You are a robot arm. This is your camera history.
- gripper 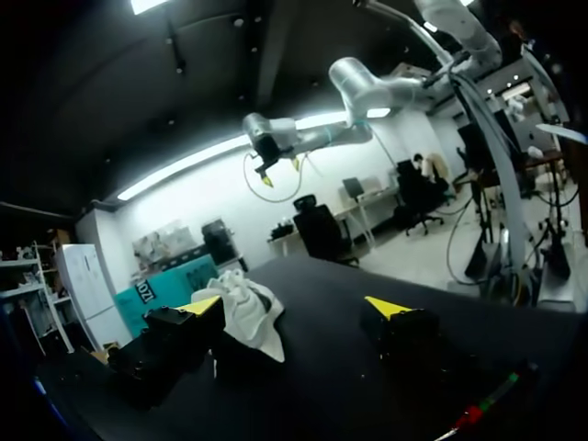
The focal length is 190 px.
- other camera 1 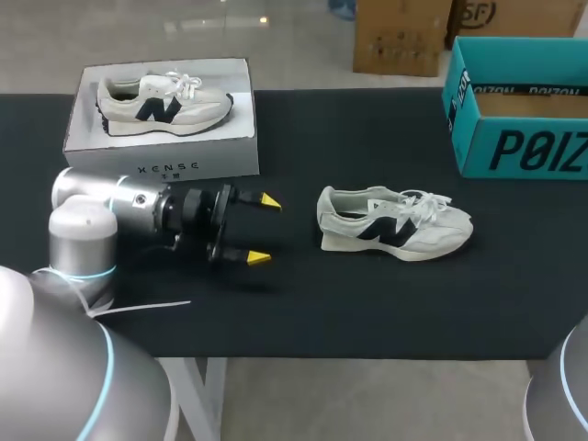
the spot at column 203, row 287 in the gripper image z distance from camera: 56 centimeters.
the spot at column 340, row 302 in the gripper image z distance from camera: 28 centimeters.
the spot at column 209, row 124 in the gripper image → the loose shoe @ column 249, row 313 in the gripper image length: 359 centimeters.
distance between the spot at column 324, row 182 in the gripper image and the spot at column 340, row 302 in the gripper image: 338 centimeters.
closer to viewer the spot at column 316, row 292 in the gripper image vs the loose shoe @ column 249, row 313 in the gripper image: The loose shoe @ column 249, row 313 in the gripper image.
